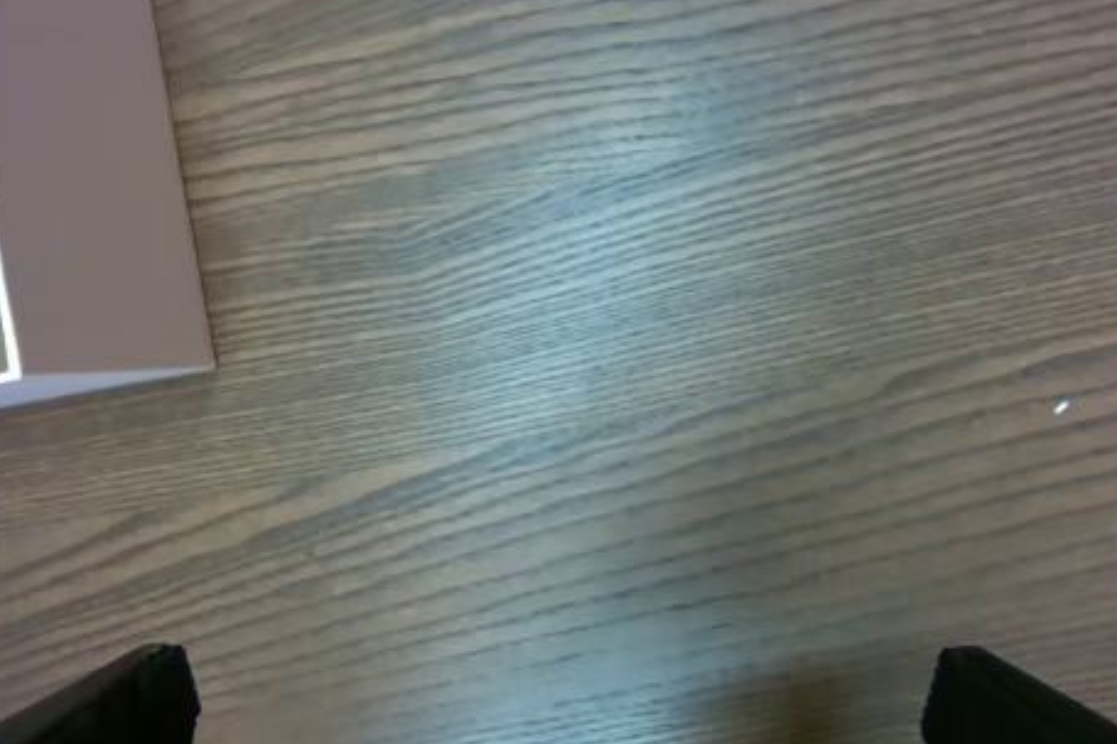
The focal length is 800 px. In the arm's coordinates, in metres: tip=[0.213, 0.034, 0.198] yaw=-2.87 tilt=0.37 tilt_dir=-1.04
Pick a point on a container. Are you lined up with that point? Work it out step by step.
Container: at (92, 209)
Going straight down, the gripper lands at: (606, 457)
Offset right in the image ≈ -0.166 m
Offset up in the image ≈ 0.086 m
Image right, in the arm's axes = (cos(yaw), sin(yaw)) = (cos(-2.87), sin(-2.87)) = (-0.963, -0.268)
Image up, in the arm's axes = (-sin(yaw), cos(yaw)) = (0.268, -0.963)
Move = offset right * image right + offset up * image up = -0.166 * (-0.963, -0.268) + 0.086 * (0.268, -0.963) = (0.183, -0.038) m
New position = tip + move = (0.213, 0.034) + (0.183, -0.038) = (0.396, -0.004) m
Length of the move = sqrt(0.183^2 + (-0.038)^2) = 0.187 m
Lined up (within 0.02 m)? 0.187 >= 0.02, so no
